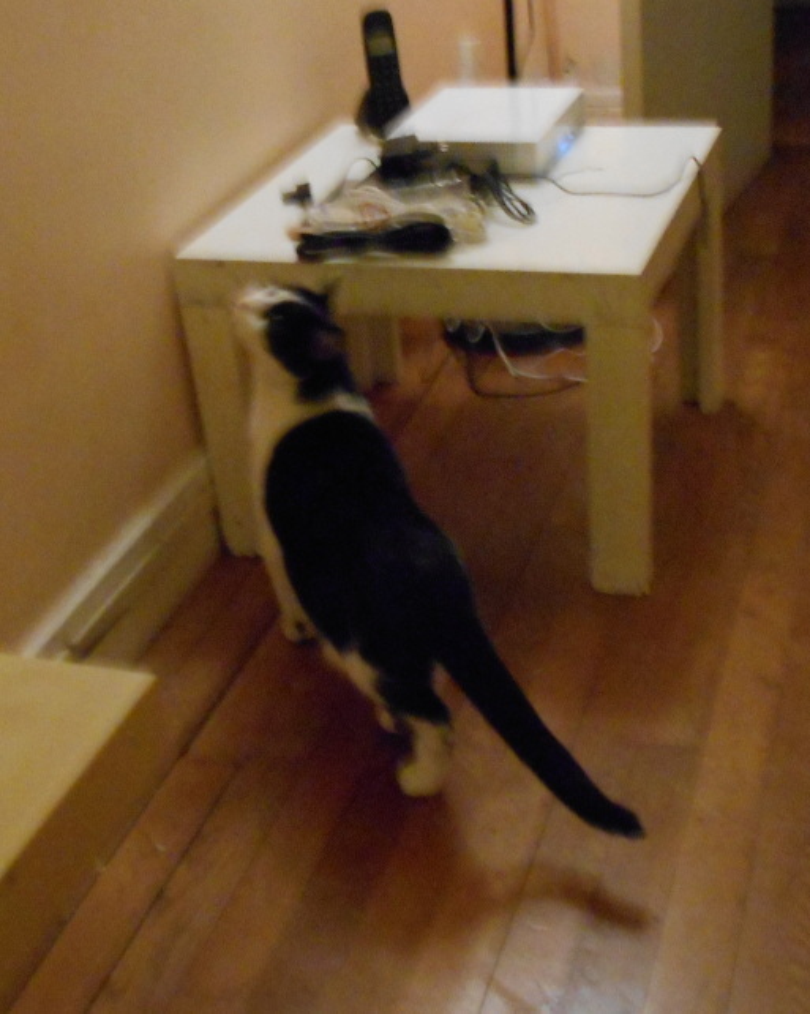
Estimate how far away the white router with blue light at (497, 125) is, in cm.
180.3
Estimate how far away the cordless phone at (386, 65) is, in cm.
199.6
